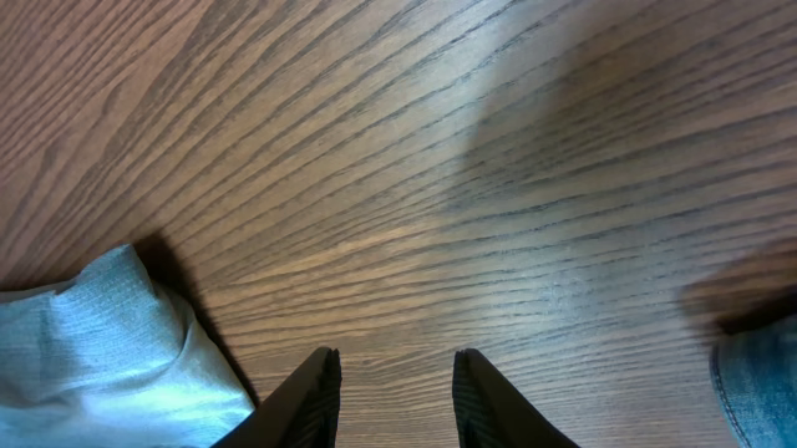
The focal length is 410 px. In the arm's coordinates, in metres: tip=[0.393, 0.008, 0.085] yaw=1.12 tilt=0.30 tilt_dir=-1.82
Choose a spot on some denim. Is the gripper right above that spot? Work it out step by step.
Denim: at (754, 360)
Going straight down, the gripper lands at: (458, 207)
Gap right in the image ≈ 0.109 m
Gap up in the image ≈ -0.030 m
Image right, in the arm's axes = (cos(yaw), sin(yaw)) = (cos(1.12), sin(1.12)) = (0.436, 0.900)
Image up, in the arm's axes = (-sin(yaw), cos(yaw)) = (-0.900, 0.436)
Move = gap right × image right + gap up × image up = 0.109 × (0.436, 0.900) + (-0.030) × (-0.900, 0.436) = (0.075, 0.085) m
New position = tip + move = (0.393, 0.008) + (0.075, 0.085) = (0.468, 0.093) m
Length of the move = √(0.075² + 0.085²) = 0.113 m
Lined up (within 0.02 m)? 0.113 ≥ 0.02, so no
